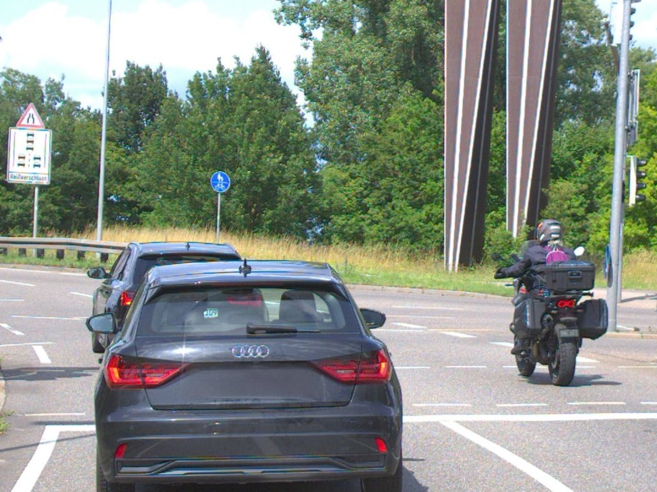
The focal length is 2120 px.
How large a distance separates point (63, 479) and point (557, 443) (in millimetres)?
3997

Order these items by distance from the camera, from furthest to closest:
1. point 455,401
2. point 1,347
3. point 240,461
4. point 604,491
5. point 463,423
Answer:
point 1,347 → point 455,401 → point 463,423 → point 604,491 → point 240,461

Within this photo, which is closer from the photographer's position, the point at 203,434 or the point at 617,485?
the point at 203,434

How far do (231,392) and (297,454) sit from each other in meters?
0.51

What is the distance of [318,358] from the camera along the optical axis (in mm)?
11146

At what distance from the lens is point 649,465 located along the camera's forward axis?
14.3 m

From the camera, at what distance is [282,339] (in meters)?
11.2

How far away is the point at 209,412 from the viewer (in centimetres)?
1111

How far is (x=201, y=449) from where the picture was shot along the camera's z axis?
1116cm

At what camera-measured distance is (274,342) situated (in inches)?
440

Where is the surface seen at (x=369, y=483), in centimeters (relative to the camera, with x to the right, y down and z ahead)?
(21, 124, 1117)

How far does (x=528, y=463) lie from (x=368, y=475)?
11.1ft

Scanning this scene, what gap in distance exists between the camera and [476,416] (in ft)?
58.7

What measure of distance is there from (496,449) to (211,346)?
465 centimetres

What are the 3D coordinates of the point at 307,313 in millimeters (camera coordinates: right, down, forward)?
(-121, 391, 12275)

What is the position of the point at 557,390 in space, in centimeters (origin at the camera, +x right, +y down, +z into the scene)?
(228, 143, 2104)

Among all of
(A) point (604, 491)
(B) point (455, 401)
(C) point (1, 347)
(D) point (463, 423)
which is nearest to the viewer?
(A) point (604, 491)

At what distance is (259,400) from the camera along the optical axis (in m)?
11.1

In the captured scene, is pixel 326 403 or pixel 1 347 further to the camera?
pixel 1 347

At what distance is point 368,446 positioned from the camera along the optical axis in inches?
438

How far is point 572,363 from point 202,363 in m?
10.9

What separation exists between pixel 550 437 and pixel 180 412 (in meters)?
5.64

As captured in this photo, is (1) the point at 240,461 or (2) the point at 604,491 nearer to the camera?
(1) the point at 240,461
